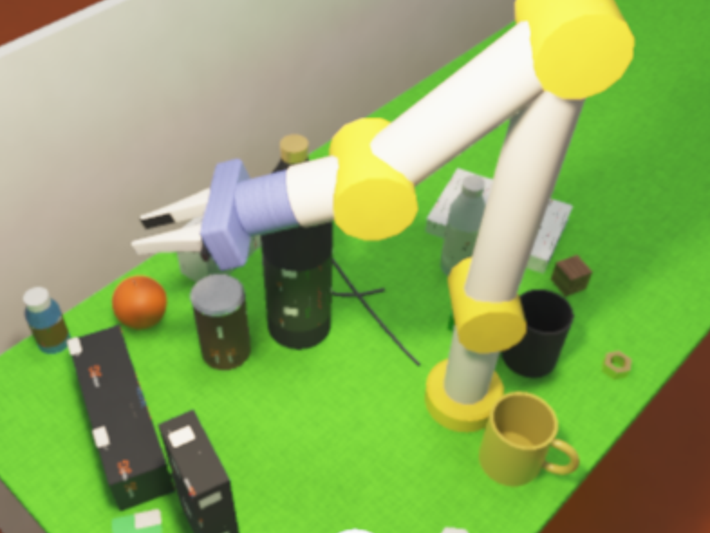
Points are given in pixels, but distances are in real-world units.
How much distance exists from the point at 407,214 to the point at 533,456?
355mm

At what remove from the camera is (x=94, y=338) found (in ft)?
3.244

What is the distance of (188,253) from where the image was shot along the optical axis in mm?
1107

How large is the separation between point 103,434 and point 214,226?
339 millimetres

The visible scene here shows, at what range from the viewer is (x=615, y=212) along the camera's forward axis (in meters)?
1.274

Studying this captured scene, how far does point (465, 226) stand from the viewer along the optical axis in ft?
3.583

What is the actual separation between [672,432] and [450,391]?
49.34 inches

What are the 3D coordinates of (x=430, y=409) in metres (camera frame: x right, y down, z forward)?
(0.094, 0.178, 0.998)

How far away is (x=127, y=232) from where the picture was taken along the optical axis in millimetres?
1414

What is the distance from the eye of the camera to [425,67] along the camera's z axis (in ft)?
6.185

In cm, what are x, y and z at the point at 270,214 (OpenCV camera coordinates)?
(-7.6, -4.7, 72.2)

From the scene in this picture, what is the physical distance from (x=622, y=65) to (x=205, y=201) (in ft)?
1.259

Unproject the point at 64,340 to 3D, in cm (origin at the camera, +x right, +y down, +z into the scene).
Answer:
(-38.3, 9.7, 104.8)

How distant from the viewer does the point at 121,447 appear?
2.911 feet

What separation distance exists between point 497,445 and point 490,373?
0.087 metres

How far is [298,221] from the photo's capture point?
28.52 inches

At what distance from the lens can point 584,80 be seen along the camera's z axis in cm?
63.0

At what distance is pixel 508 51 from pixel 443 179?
26.64 inches
